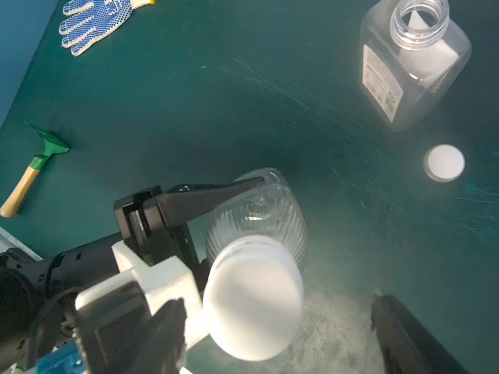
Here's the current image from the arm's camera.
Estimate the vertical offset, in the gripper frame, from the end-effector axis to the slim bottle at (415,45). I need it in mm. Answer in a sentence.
Moving 65 mm up aligns it.

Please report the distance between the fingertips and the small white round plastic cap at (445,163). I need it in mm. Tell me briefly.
Something like 301 mm.

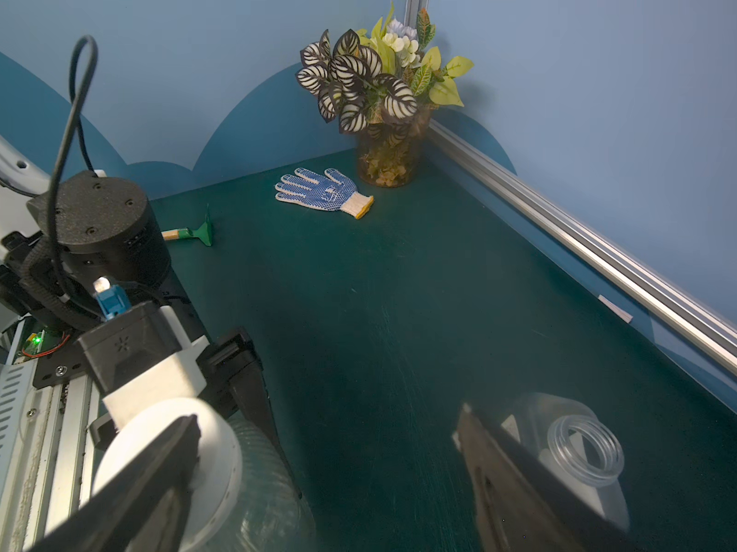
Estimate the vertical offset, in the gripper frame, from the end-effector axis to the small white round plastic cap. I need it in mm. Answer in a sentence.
Moving 8 mm down aligns it.

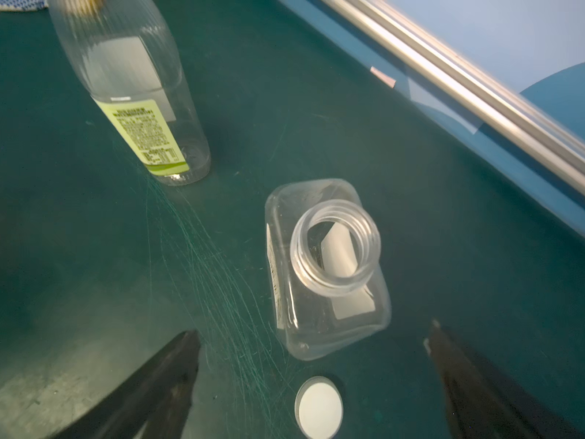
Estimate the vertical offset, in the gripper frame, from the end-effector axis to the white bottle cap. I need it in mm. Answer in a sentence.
Moving 144 mm down aligns it.

